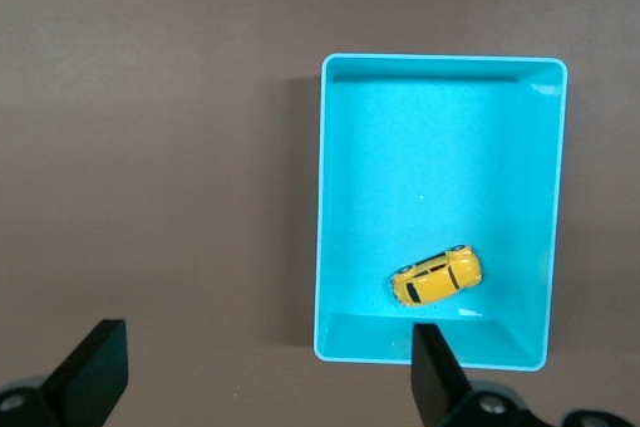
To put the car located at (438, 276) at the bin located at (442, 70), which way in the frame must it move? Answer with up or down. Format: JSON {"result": "up"}
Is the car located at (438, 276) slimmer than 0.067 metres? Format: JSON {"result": true}
